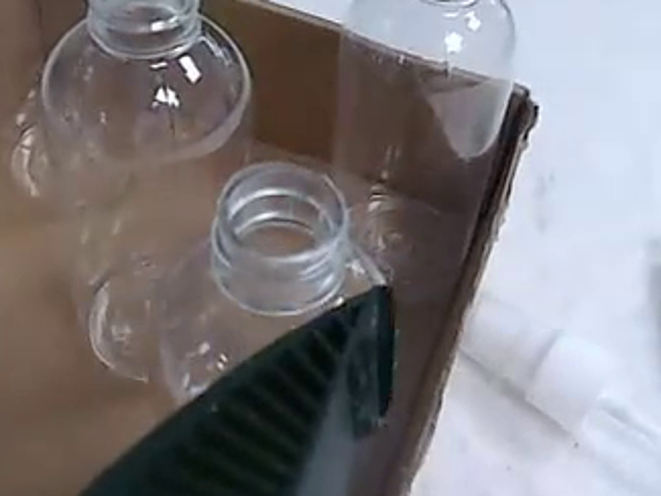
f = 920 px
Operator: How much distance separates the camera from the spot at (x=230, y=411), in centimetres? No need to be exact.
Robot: Roughly 11 centimetres from the viewpoint.
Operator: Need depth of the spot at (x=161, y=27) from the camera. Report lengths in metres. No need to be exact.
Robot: Somewhere near 0.19 metres.
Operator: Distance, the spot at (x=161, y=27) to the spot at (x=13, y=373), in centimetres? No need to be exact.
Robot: Straight line: 11 centimetres.
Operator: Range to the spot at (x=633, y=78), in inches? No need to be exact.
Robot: Estimated at 13 inches.
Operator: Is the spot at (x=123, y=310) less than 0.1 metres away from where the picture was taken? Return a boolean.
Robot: False
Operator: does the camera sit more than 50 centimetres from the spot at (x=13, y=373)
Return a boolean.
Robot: False
